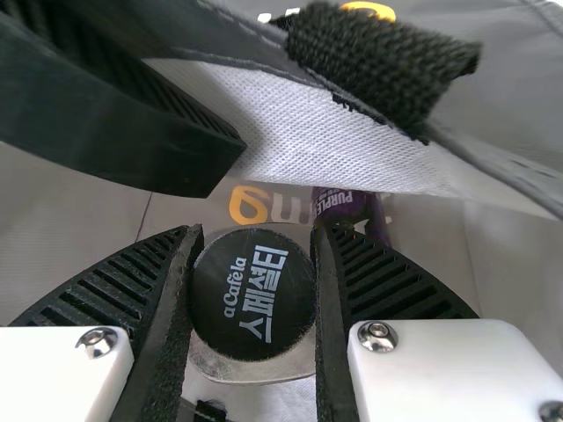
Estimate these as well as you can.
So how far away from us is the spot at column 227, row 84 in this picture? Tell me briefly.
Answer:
100 mm.
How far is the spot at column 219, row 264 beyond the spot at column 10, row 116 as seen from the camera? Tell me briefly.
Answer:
Close to 32 mm.
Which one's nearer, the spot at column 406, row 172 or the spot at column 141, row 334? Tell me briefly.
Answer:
Should be the spot at column 141, row 334.
